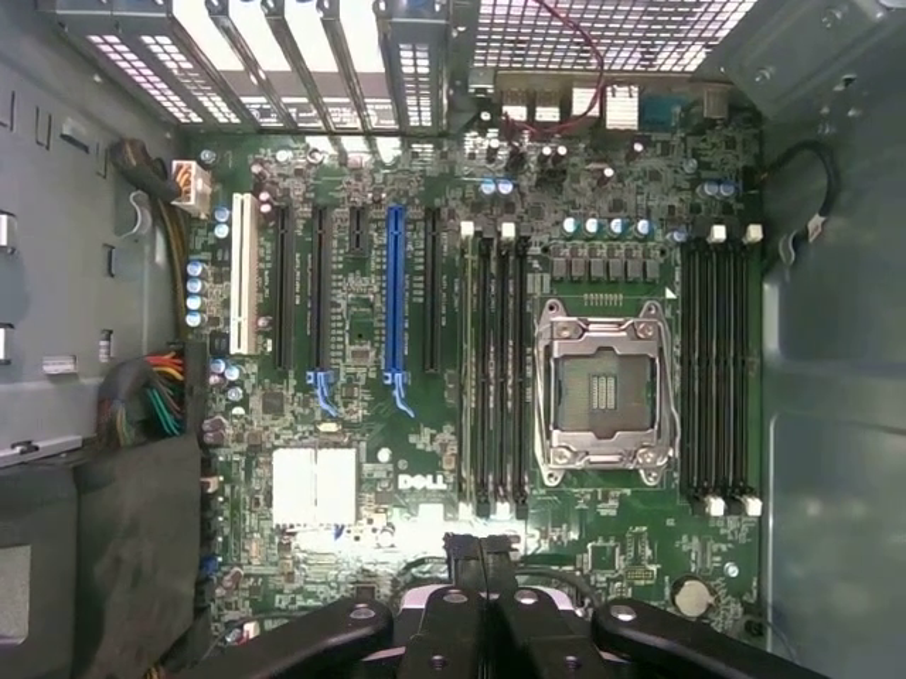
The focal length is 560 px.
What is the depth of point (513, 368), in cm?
31.0
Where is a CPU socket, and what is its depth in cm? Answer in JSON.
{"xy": [605, 413], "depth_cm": 31.0}
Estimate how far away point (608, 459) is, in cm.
30.7
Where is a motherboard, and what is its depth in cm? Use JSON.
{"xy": [479, 333], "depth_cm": 31.0}
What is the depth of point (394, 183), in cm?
31.2
